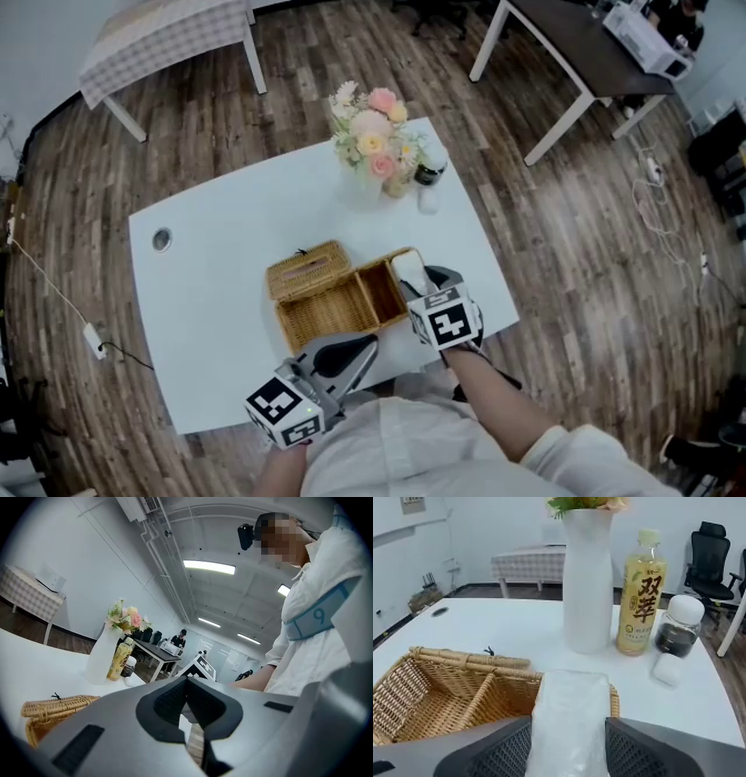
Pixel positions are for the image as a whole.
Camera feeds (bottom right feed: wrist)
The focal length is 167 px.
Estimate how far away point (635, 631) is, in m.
0.268
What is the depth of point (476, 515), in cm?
219.9
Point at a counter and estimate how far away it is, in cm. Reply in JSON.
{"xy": [500, 627], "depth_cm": 40.6}
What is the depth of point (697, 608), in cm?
24.1
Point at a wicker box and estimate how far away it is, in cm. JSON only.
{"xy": [422, 681], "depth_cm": 22.5}
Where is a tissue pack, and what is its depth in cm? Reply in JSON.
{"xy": [573, 692], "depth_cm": 11.9}
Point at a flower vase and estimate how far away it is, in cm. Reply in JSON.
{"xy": [588, 577], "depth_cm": 24.1}
